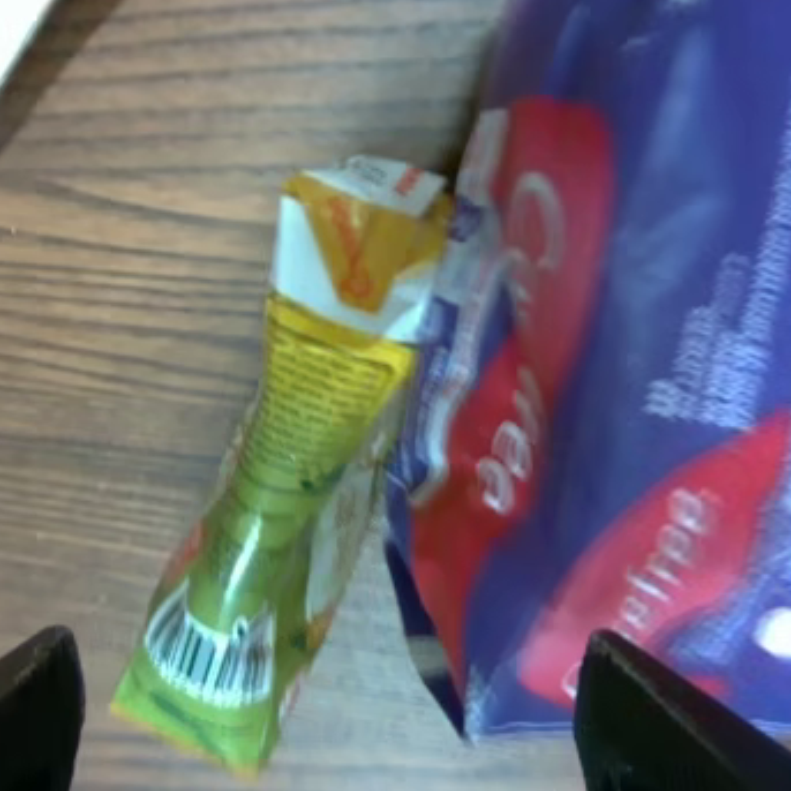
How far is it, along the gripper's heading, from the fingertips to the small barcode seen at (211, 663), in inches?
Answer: Something like 1.9 in.
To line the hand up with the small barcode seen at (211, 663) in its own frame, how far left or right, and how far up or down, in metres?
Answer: Shift 0.024 m to the left and 0.046 m down.
